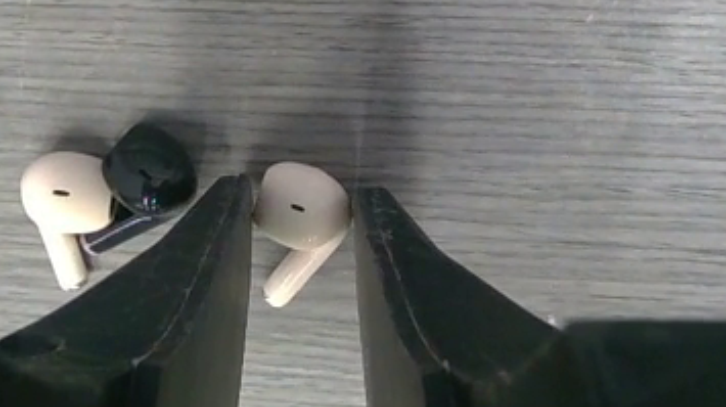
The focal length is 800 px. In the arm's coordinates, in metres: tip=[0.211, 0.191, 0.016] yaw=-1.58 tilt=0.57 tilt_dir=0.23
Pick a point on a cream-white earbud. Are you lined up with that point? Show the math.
Cream-white earbud: at (303, 207)
Where the gripper would land: (299, 205)
Gap right in the picture ≈ 0.001 m
Gap up in the picture ≈ 0.001 m
Picture right, in the arm's axes = (cos(yaw), sin(yaw)) = (cos(-1.58), sin(-1.58)) = (-0.009, -1.000)
Picture up, in the arm's axes = (-sin(yaw), cos(yaw)) = (1.000, -0.009)
Move = gap right · picture right + gap up · picture up = 0.001 · (-0.009, -1.000) + 0.001 · (1.000, -0.009) = (0.001, -0.001) m
Goal = tip + move = (0.211, 0.191) + (0.001, -0.001) = (0.212, 0.190) m
Length of the move = √(0.001² + (-0.001)²) = 0.001 m
Lined up (within 0.02 m)? 0.001 < 0.02, so yes
